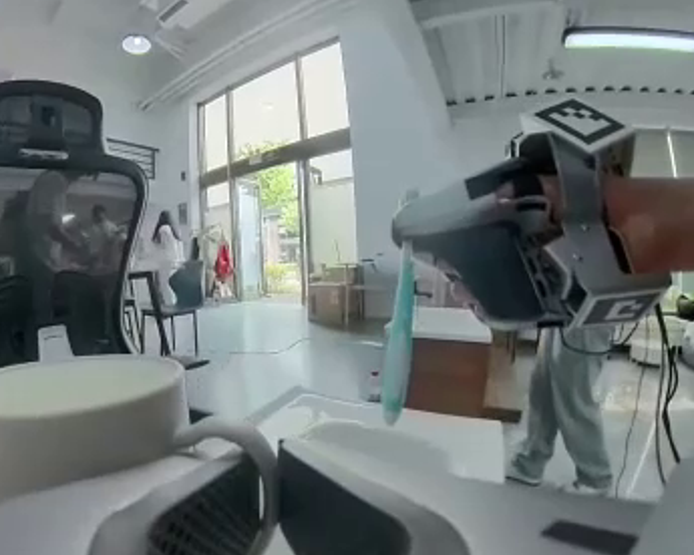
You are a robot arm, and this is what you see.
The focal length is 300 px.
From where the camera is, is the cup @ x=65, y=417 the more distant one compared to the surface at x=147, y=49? No.
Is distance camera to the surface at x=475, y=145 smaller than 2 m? No.
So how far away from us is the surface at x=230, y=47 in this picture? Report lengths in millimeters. About 4552 mm.
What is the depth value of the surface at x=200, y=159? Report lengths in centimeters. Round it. About 583 cm.
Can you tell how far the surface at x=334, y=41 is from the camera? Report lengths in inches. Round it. About 181 in.
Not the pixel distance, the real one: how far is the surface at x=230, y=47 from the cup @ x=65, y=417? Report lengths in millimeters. About 6483 mm.
